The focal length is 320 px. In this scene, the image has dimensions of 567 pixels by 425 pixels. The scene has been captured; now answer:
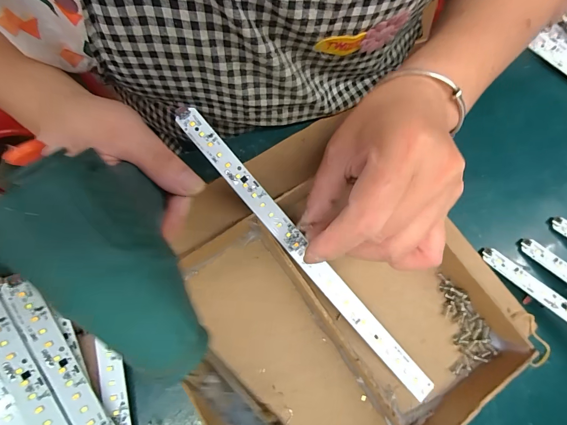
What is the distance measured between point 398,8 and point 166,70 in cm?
16.5

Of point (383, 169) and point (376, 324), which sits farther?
point (376, 324)

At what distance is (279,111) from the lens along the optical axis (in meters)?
0.277

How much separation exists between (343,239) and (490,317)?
0.594ft

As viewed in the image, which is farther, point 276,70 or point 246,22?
point 276,70

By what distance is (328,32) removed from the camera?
0.217m

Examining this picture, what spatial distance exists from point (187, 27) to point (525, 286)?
0.325m

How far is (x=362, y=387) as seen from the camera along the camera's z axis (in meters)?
0.247

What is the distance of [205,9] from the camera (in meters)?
0.195

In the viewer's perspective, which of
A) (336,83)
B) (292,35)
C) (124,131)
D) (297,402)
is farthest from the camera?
(336,83)

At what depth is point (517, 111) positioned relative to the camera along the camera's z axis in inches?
12.79

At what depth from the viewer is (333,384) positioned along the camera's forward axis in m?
0.248

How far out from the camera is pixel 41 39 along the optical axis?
221 millimetres

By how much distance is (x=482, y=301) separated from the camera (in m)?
0.252

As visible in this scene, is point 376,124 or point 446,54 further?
point 446,54

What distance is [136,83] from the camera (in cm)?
23.6

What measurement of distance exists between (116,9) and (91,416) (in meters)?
0.257

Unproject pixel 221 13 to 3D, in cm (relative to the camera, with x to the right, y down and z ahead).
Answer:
(-3.8, -12.1, 19.6)

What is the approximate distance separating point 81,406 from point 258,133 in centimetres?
25.0

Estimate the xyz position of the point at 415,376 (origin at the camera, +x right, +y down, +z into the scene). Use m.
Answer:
(0.102, 0.127, 0.248)

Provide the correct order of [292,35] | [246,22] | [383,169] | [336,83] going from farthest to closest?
[336,83] → [292,35] → [246,22] → [383,169]

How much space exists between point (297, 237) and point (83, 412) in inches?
7.38

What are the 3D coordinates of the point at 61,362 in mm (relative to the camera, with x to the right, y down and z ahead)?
(-152, 103, 219)
